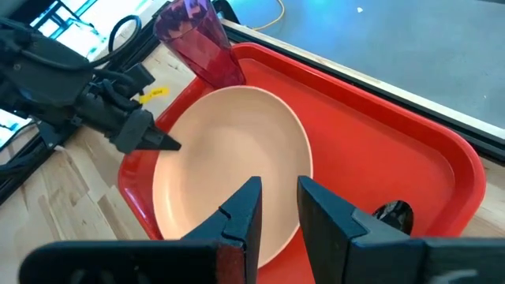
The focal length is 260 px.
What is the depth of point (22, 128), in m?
0.661
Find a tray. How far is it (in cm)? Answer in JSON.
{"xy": [390, 157], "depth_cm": 32.8}
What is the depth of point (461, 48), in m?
1.295
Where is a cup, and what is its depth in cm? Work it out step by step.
Location: (203, 54)
Edge pixels: (178, 56), (225, 35)
Apparent span = sqrt((225 - 178)^2 + (56 - 35)^2) = 51 px
Actual span: about 7.3 cm
Depth = focal length * actual span / apparent span = 260 * 7.3 / 51 = 37.2 cm
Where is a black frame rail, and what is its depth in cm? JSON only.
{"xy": [488, 144], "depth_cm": 29.1}
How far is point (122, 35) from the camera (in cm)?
70.1
